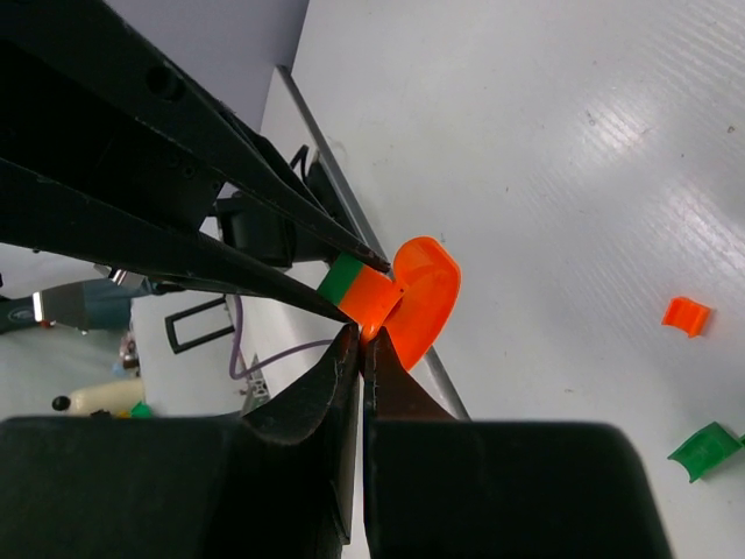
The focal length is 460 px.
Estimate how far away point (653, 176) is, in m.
0.25
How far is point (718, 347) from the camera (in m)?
0.23
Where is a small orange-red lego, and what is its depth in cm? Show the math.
Pixel: (687, 315)
Endpoints: (681, 329), (693, 301)
Size in the image = √((693 - 681)² + (329 - 301)²) = 30 px
True size ≈ 1.6 cm
Depth = focal length × true size / size in the image = 460 × 1.6 / 30 = 24.5 cm
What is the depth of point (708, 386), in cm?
23.7
